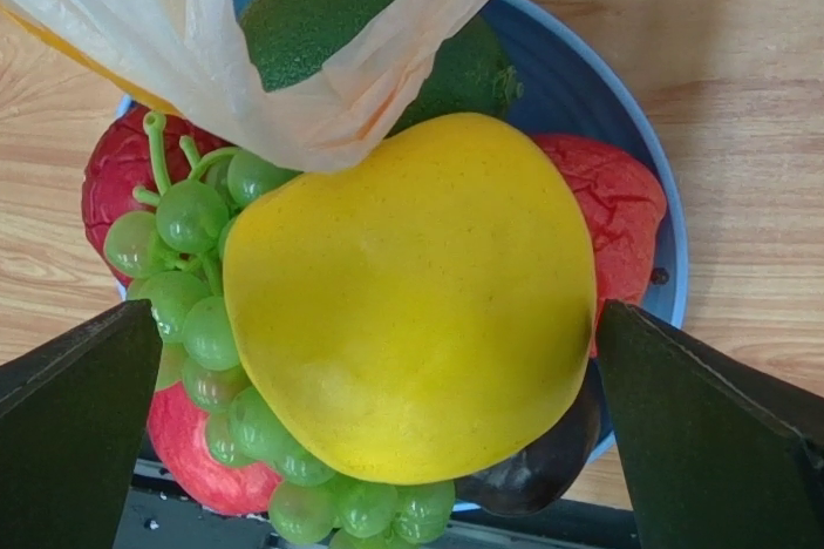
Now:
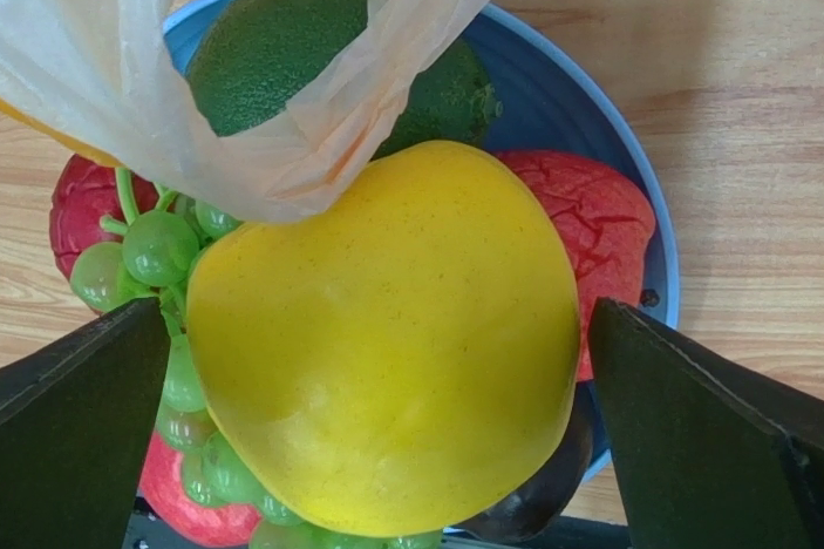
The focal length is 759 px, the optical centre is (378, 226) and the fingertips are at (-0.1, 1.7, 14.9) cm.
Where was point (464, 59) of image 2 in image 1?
[487, 41]
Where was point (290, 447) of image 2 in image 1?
[322, 390]
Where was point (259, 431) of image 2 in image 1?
[293, 374]
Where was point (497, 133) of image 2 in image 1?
[516, 115]
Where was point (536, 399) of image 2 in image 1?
[553, 352]
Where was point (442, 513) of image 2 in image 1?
[463, 458]
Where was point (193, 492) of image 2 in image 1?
[218, 452]
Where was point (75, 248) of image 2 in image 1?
[107, 218]
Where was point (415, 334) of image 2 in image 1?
[444, 282]
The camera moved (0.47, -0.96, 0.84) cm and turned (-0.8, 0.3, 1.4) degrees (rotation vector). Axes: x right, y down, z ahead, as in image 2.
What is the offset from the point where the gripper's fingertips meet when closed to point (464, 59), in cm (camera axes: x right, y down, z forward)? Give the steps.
Same point in image 1: (487, 41)
Lens distortion: small
Without the rotation = (487, 41) rotated by (0.8, -0.3, -1.4) degrees = (479, 27)
Parallax in y = 27 − 59 = -32 px
Pixels from centre = 27 − 226 = -199 px
Depth = (focal length × move down − pixels from centre × move ahead) ÷ parallax = (759 × (-0.96) − (-199) × 0.84) ÷ (-32) = (-728.64 − (-167.16)) ÷ (-32) = -561.48 ÷ (-32) = 17.5 cm
Right of the camera = (x − centre x) × depth ÷ focal length = (464 − 378) × 17.5 ÷ 759 = 2.0 cm
Down from the camera = (y − centre y) × depth ÷ focal length = (59 − 226) × 17.5 ÷ 759 = -3.9 cm
Offset = (right, down, depth) − fingertips = (2.0, -3.9, 17.5) − (-0.1, 1.7, 14.9) = (2.1, -5.6, 2.6) cm
If I closed now, would that point be between the fingertips? no
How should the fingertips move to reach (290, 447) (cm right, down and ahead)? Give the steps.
Same point in image 1: (322, 390)
Lens distortion: small
Without the rotation = (322, 390) rotated by (0.8, -0.3, -1.4) degrees = (322, 380)
Parallax in y = 380 − 447 = -67 px
Pixels from centre = 380 − 226 = 154 px
Depth = (focal length × move down − pixels from centre × move ahead) ÷ parallax = (759 × (-0.96) − 154 × 0.84) ÷ (-67) = (-728.64 − 129.36) ÷ (-67) = -858 ÷ (-67) = 12.8 cm
Right of the camera = (x − centre x) × depth ÷ focal length = (290 − 378) × 12.8 ÷ 759 = -1.5 cm
Down from the camera = (y − centre y) × depth ÷ focal length = (447 − 226) × 12.8 ÷ 759 = 3.7 cm
Offset = (right, down, depth) − fingertips = (-1.5, 3.7, 12.8) − (-0.1, 1.7, 14.9) = (-1.4, 2.0, -2.1) cm
If I closed now, would that point be between the fingertips? maybe
